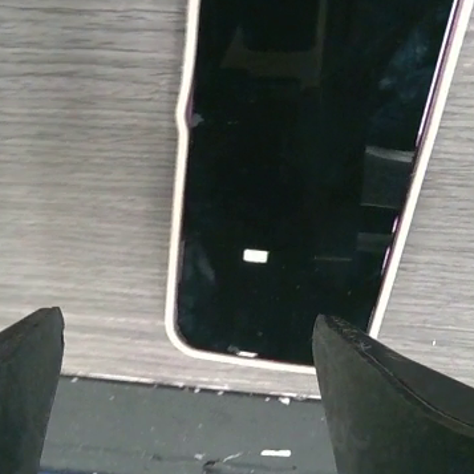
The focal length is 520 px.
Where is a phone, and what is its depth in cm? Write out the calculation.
Position in the image: (319, 63)
Endpoints: (179, 140), (425, 164)
Size in pixels = √((425 − 179)² + (164 − 140)²) = 247 px
Actual size ≈ 7.7 cm
Depth = focal length × actual size ÷ size in pixels = 520 × 7.7 ÷ 247 = 16.2 cm
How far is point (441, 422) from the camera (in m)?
0.07
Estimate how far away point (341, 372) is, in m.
0.12
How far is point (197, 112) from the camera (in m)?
0.16
